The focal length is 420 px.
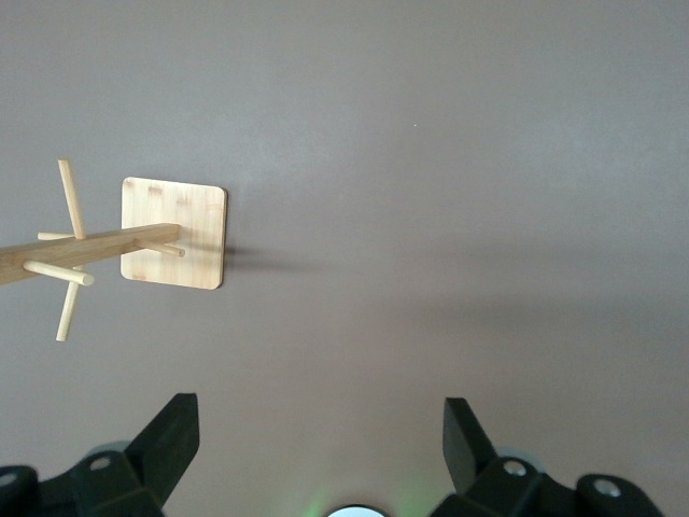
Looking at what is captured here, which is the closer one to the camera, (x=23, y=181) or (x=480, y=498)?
(x=480, y=498)

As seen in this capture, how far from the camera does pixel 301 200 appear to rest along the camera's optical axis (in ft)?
2.084

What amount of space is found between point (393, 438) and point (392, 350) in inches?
6.07

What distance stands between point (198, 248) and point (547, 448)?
2.127 ft

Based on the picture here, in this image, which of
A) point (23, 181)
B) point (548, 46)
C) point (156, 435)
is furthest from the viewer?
point (23, 181)

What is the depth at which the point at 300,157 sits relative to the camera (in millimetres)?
625

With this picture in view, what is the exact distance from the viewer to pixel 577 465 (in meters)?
0.681

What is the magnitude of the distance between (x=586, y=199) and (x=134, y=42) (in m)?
0.707

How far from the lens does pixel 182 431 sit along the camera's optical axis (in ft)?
0.446

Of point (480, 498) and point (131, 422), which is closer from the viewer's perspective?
point (480, 498)

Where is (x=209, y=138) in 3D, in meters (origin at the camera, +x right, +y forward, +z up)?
(-0.209, 0.627, 0.188)

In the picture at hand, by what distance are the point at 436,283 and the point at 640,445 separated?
427mm

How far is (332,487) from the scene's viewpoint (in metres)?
0.711

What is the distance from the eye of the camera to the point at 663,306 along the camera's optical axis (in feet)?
2.073

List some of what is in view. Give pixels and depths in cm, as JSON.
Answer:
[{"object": "wooden rack", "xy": [172, 233], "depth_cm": 61.9}]

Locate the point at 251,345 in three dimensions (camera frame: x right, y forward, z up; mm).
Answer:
(-157, 677, -133)

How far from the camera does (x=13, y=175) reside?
2.138 ft

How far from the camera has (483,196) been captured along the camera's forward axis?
0.620 m
